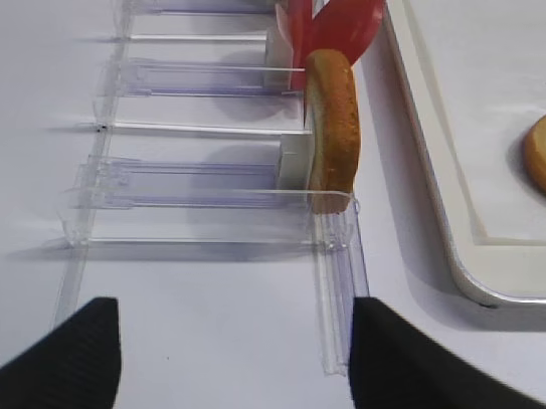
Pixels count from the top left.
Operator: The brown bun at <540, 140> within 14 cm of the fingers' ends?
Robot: no
